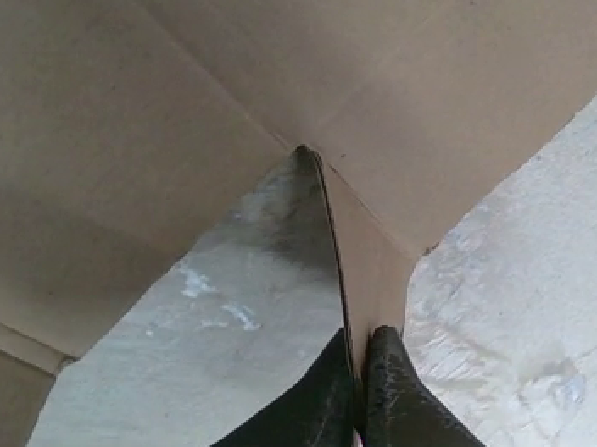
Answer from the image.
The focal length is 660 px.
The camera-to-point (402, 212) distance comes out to seventeen centimetres.
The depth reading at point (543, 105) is seventeen centimetres.
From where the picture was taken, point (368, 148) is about fifteen centimetres away.
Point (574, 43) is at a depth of sixteen centimetres.
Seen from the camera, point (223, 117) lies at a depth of fourteen centimetres.
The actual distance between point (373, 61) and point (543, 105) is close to six centimetres.
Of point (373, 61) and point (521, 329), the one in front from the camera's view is point (373, 61).
